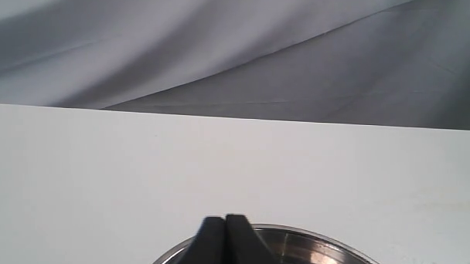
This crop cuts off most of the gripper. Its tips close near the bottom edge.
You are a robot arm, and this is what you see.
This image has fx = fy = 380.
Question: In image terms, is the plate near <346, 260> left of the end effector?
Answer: No.

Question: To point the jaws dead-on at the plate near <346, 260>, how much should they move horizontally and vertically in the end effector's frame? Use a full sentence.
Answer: It's 104 mm right and 122 mm down in the gripper's frame.

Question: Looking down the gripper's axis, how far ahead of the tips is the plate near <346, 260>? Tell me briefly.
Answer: Around 170 mm forward.

